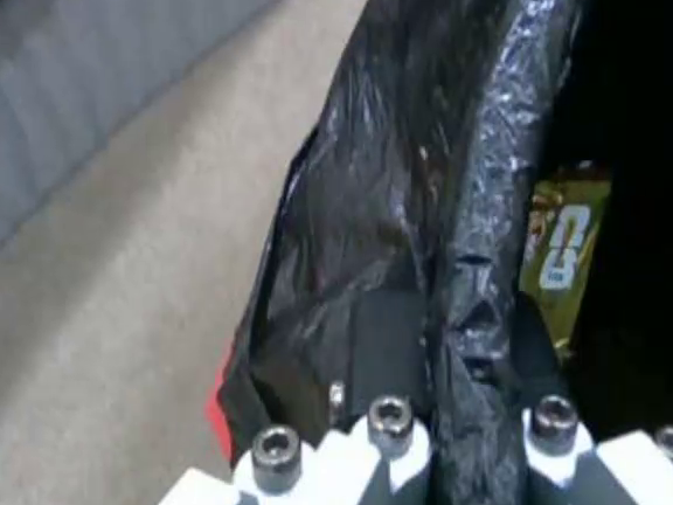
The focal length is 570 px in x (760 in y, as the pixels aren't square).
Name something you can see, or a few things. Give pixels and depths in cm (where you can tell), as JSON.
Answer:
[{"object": "yellow-black wrapper", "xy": [561, 253], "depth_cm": 22.7}, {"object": "liner", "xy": [453, 212]}]

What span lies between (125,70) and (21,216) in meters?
0.151

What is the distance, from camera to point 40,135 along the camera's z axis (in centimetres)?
56.0

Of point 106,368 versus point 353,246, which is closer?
point 353,246

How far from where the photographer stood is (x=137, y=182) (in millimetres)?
613

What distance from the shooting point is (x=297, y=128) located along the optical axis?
0.652 metres

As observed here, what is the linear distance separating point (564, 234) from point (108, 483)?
38.6cm

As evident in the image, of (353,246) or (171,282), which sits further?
(171,282)

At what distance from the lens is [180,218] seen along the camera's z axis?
1.937 ft

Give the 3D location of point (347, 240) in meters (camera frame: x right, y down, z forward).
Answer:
(0.003, -0.002, 0.143)

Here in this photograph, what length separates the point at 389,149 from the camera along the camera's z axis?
5.59 inches

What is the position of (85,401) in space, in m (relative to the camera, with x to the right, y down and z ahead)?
(-0.209, 0.094, 0.493)

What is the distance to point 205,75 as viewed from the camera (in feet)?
2.282

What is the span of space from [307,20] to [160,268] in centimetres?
33.1

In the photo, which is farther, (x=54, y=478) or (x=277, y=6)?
(x=277, y=6)

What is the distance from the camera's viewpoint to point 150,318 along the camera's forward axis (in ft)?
1.747

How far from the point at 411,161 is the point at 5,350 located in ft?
1.625

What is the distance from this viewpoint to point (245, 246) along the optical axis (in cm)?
57.3
